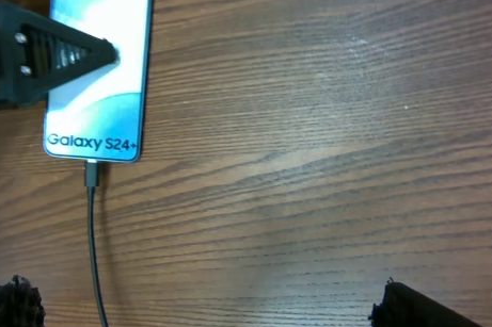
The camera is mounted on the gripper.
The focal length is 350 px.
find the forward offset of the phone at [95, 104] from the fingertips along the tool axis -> Still 21.1 cm.
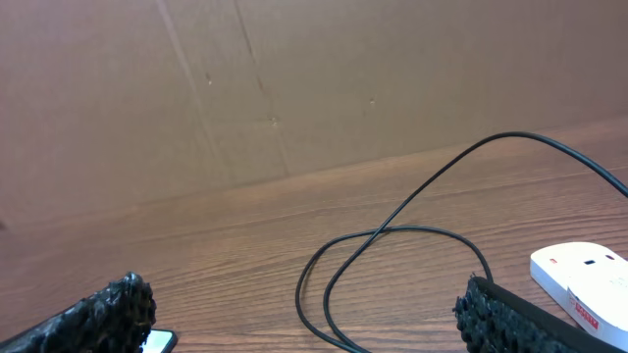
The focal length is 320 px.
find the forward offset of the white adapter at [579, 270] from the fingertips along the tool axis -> Still 13.5 cm.
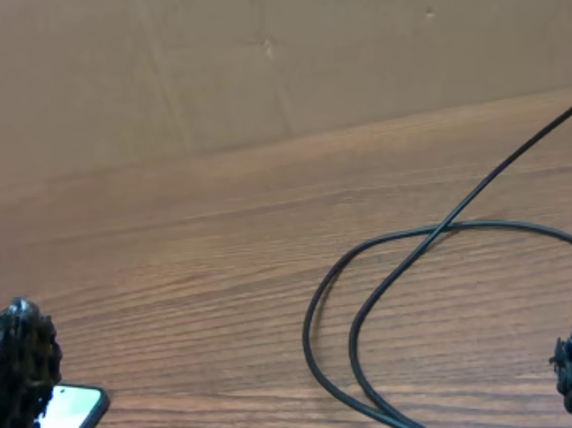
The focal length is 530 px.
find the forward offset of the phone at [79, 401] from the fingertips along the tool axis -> Still 16.4 cm.
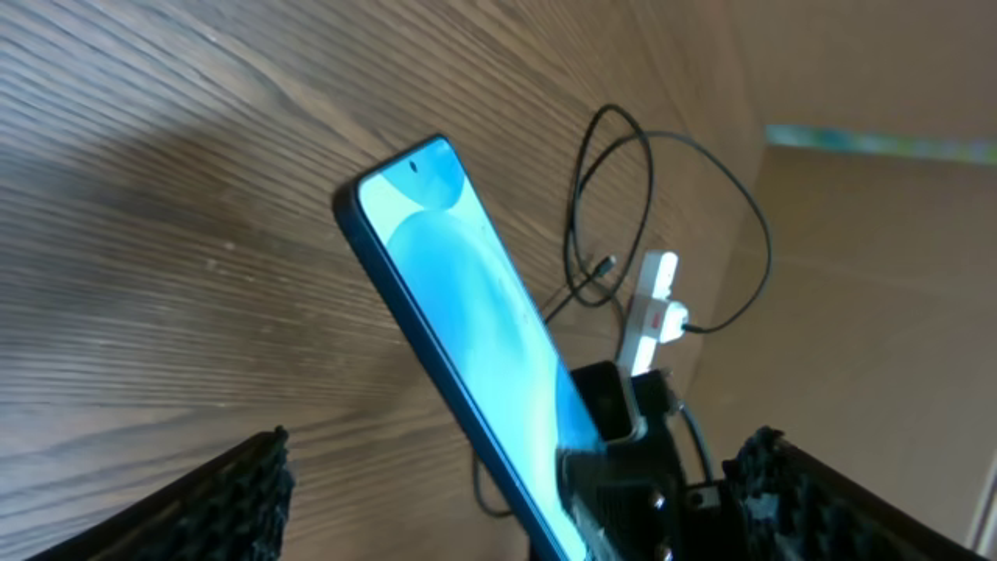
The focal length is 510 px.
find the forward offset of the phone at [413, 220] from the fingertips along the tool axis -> Still 6.2 cm.
